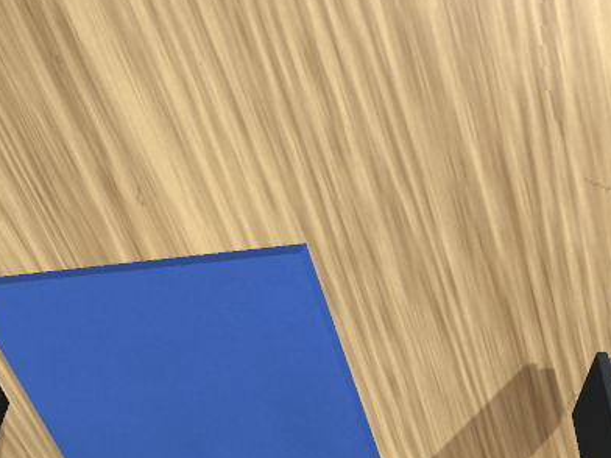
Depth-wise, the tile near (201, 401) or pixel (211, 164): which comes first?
Pixel (211, 164)

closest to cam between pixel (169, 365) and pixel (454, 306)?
Pixel (454, 306)

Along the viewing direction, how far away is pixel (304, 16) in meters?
0.113 m

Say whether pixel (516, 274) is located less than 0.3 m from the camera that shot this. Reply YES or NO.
YES

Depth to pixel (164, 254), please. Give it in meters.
0.144 m

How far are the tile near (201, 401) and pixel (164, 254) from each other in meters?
0.032 m

